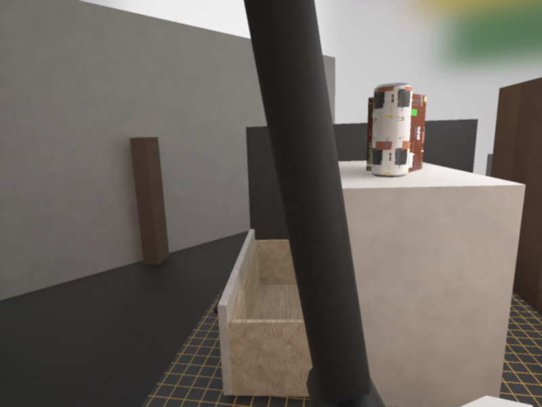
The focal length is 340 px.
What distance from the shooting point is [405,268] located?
43.0cm

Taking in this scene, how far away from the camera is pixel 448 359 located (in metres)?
0.453

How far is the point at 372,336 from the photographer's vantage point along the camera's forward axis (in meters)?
0.453

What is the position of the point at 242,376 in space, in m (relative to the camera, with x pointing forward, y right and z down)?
(0.488, -0.041, 0.252)

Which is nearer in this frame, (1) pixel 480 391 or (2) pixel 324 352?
(2) pixel 324 352

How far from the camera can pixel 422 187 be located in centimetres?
40.9

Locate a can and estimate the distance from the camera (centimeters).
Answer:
(391,129), 48.3 centimeters

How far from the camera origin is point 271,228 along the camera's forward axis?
119.4 cm

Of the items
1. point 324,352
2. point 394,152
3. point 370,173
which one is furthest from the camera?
point 370,173

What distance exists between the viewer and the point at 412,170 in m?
0.561

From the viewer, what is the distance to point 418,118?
0.552 m

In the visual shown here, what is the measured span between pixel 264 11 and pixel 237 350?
427 millimetres

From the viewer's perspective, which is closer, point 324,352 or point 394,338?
point 324,352

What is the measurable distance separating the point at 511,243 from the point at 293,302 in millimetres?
453

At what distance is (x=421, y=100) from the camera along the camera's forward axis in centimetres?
55.2

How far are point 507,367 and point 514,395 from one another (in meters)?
0.065

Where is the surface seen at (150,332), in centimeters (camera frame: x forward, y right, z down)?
(229.0, -82.5, 88.0)

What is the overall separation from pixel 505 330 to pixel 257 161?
33.62 inches
